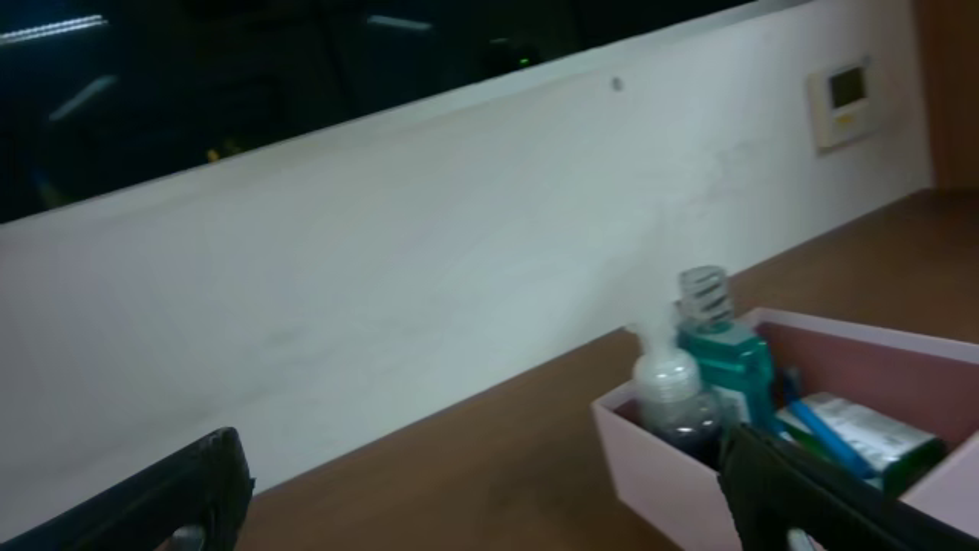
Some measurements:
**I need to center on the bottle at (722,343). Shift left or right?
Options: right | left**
right

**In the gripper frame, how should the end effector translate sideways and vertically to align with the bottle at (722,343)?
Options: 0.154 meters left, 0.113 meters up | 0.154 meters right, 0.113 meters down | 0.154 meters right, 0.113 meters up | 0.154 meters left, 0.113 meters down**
0.154 meters right, 0.113 meters down

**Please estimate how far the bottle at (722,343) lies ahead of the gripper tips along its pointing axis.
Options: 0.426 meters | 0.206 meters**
0.206 meters

